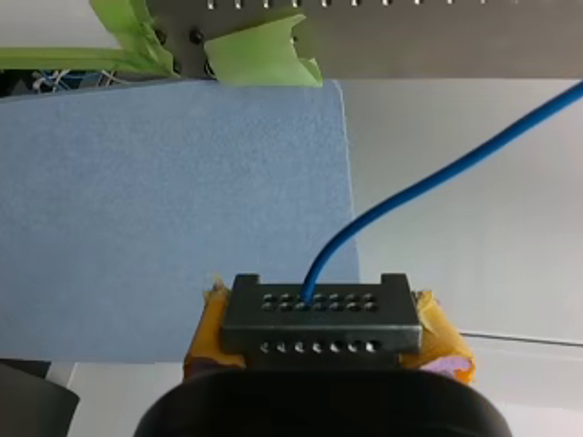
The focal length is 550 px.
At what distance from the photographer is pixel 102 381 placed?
1033 millimetres

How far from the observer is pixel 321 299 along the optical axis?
0.389ft

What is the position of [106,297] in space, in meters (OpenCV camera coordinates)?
(-0.238, 0.102, 0.715)

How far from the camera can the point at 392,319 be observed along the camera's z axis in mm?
109

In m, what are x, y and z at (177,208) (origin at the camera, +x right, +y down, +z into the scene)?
(-0.118, -0.010, 0.572)

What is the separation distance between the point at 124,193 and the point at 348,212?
22.8 centimetres

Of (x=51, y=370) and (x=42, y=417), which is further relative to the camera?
(x=51, y=370)

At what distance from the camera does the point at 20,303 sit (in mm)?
729

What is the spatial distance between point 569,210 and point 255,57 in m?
0.576

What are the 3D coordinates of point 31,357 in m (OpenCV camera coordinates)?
(-0.410, 0.221, 0.881)

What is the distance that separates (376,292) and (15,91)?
97.7cm

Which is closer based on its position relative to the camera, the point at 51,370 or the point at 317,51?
the point at 317,51

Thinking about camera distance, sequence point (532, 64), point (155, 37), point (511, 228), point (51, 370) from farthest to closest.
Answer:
point (51, 370) → point (511, 228) → point (155, 37) → point (532, 64)

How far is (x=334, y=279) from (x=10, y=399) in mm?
619

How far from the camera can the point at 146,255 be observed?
2.088 ft

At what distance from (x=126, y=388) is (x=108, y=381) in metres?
0.041

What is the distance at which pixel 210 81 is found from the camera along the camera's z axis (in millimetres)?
454

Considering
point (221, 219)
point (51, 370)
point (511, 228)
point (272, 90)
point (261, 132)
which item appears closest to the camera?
point (272, 90)

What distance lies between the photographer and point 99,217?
0.585 m

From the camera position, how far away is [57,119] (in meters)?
0.485

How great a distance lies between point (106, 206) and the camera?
57.1cm

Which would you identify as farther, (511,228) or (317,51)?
(511,228)
